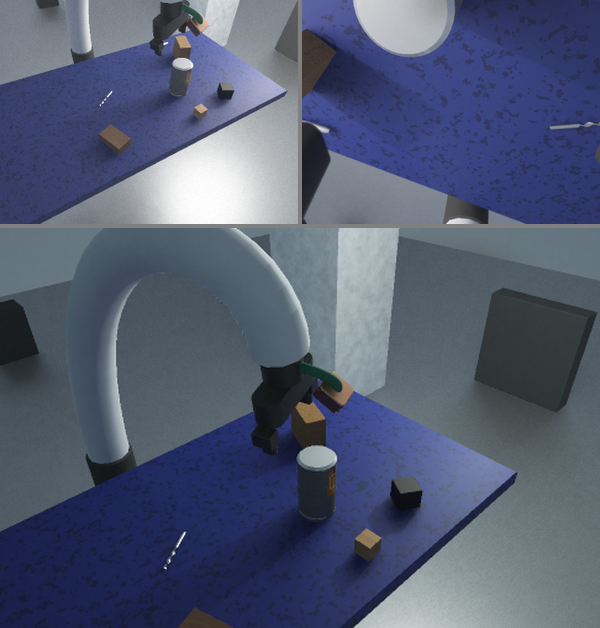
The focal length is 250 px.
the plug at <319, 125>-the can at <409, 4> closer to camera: can
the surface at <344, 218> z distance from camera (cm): 246.0
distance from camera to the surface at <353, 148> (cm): 42.4
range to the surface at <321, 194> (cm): 224.9
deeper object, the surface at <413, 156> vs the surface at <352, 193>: surface at <352, 193>
